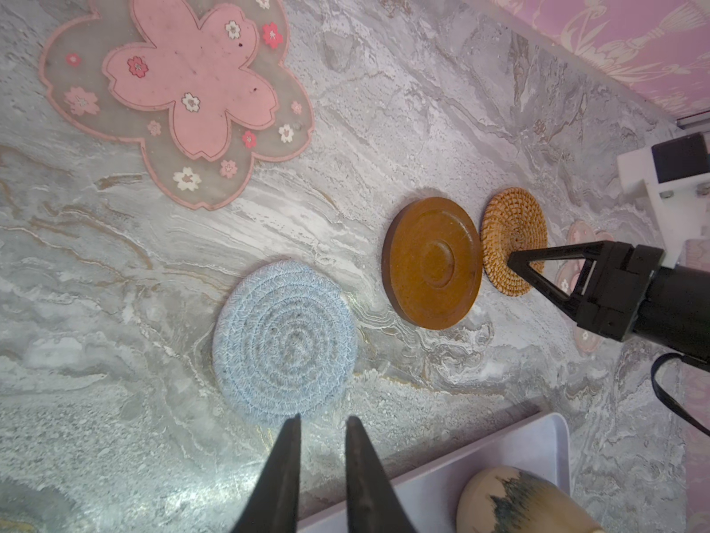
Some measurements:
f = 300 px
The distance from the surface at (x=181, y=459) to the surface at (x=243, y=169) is 17.7 centimetres.
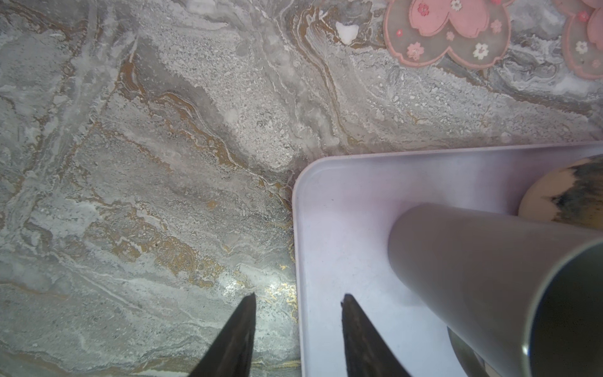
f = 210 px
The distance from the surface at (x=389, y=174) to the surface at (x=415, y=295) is 10.9 centimetres.
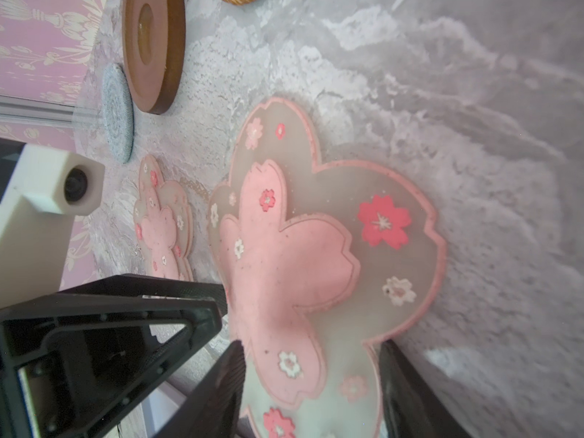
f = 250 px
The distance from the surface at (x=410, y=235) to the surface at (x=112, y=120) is 36.8 centimetres.
